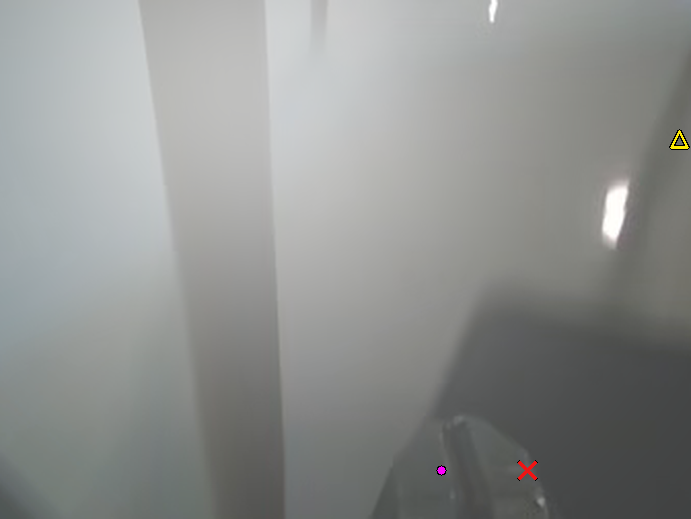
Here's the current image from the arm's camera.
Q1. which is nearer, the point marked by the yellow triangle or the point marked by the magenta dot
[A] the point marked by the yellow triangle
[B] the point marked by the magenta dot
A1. [B]

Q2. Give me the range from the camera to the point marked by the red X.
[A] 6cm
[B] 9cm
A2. [B]

